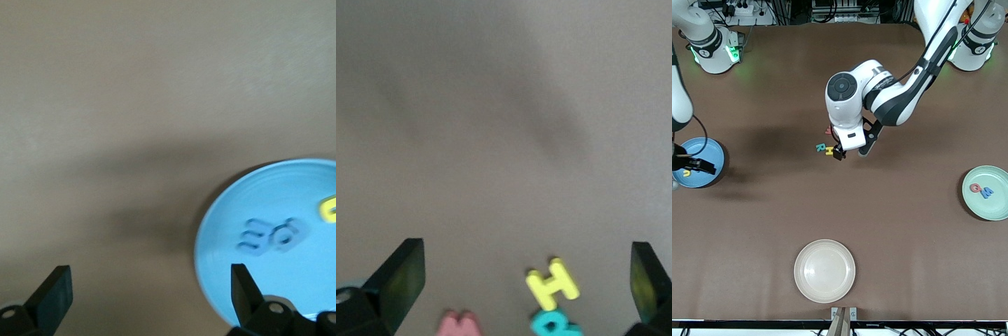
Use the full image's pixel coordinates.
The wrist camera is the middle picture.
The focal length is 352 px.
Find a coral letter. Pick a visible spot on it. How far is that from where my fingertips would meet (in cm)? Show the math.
Where the fingertips would meet: pixel (528, 258), depth ≈ 16.4 cm
Coral letter: pixel (458, 327), depth ≈ 27.3 cm
Forward = object depth - fingertip depth = 27.3 - 16.4 = 10.9 cm
Right of the fingertips ≈ -6.2 cm
Down from the fingertips ≈ 9.5 cm
Distance = √(forward² + right² + down²) = √(10.9² + (-6.2)² + 9.5²) = 15.7 cm
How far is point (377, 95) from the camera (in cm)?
26.1
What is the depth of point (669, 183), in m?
0.26
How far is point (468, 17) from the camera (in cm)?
25.0
